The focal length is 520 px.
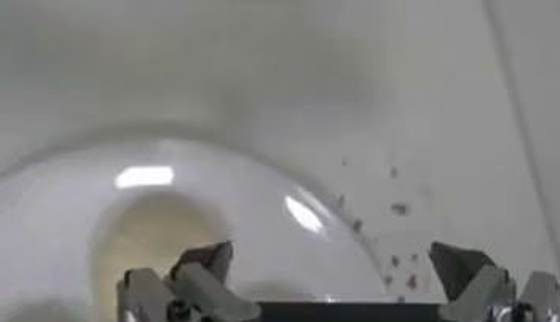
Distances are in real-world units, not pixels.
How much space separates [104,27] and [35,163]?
0.101m

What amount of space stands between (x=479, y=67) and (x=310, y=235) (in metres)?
0.212

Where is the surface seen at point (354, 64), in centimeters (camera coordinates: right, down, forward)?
(5.9, -7.6, 40.2)

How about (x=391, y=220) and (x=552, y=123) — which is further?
(x=552, y=123)

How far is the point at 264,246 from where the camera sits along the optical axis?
35.3 cm

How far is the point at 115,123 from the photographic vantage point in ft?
1.120

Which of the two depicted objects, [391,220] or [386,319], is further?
[391,220]

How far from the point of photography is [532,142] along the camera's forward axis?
43.4 centimetres

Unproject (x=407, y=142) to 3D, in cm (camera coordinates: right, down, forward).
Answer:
(9.9, -1.4, 40.1)

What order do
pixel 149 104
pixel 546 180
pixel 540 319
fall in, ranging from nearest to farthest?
pixel 540 319, pixel 149 104, pixel 546 180

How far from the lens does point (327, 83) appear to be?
1.287 ft

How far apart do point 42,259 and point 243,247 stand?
12.0cm

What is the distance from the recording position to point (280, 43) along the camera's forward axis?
389mm

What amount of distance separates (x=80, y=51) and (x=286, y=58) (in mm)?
142

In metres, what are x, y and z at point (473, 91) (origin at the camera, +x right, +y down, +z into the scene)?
(0.162, -0.058, 0.428)

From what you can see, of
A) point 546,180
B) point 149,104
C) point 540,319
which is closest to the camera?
point 540,319

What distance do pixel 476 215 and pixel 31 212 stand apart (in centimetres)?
31.3

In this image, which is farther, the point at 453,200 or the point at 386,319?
the point at 453,200

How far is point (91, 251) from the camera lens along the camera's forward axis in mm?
326

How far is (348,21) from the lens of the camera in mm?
409

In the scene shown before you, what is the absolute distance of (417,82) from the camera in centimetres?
41.5

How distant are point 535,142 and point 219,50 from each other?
27.7 centimetres

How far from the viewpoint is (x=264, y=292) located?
347 mm
